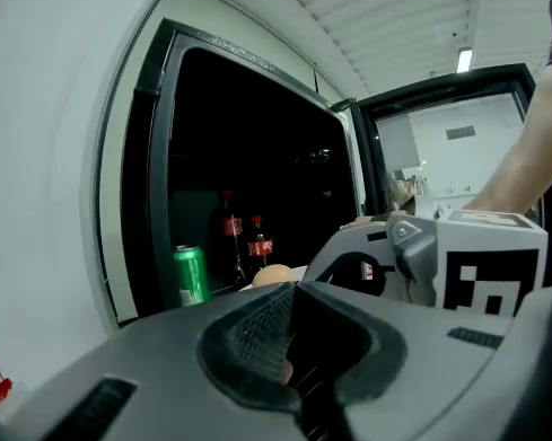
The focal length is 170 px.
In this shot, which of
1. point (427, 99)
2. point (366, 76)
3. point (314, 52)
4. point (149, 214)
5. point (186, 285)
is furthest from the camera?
point (366, 76)

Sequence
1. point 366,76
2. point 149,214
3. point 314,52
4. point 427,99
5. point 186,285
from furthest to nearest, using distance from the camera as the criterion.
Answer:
point 366,76 → point 314,52 → point 186,285 → point 427,99 → point 149,214

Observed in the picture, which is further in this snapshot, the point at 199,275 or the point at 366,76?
the point at 366,76

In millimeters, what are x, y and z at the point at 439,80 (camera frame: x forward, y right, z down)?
(161, 293, -248)

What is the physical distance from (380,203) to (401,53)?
10.466ft

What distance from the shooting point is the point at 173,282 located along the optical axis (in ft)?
0.452

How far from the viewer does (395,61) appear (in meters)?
1.602

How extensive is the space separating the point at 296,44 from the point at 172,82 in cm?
223.1

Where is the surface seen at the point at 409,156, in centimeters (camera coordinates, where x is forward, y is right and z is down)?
(25.8, 25.9, -12.1)

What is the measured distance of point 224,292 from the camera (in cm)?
50.2

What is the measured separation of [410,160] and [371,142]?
0.086 meters

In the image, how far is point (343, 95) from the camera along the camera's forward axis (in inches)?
90.53

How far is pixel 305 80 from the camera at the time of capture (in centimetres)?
156.5

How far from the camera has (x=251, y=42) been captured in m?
0.979

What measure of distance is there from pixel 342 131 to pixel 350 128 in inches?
1.00

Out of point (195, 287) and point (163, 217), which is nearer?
point (163, 217)

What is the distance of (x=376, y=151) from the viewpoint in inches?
11.23

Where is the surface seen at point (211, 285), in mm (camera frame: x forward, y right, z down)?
(495, -193, 197)

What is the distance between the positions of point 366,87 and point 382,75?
40.0cm

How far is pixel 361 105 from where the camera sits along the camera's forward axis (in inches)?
10.86

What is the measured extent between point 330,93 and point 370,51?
943mm

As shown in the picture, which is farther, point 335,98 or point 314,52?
point 335,98

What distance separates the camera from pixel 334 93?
2130 mm
